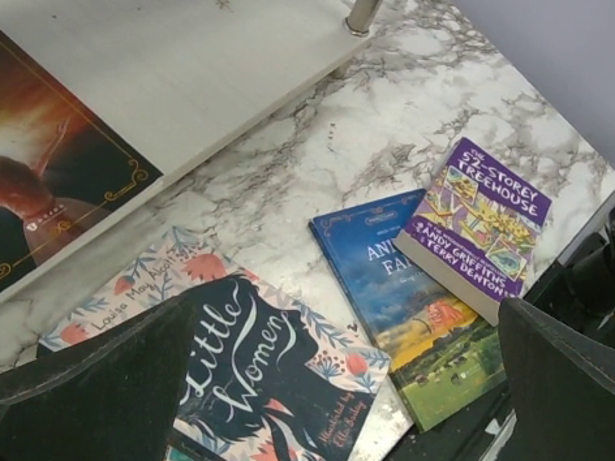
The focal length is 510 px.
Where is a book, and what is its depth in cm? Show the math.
Position in the image: (444, 349)
Edges: (364, 205), (469, 401)
Size in the image = sqrt((469 - 364)**2 + (401 - 205)**2) = 222 px
Actual size ~ 20.6 cm
Depth = focal length * actual size / size in the image = 510 * 20.6 / 222 = 47.3 cm
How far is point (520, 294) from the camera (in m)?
0.496
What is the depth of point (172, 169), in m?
0.365
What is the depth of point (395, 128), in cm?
59.5
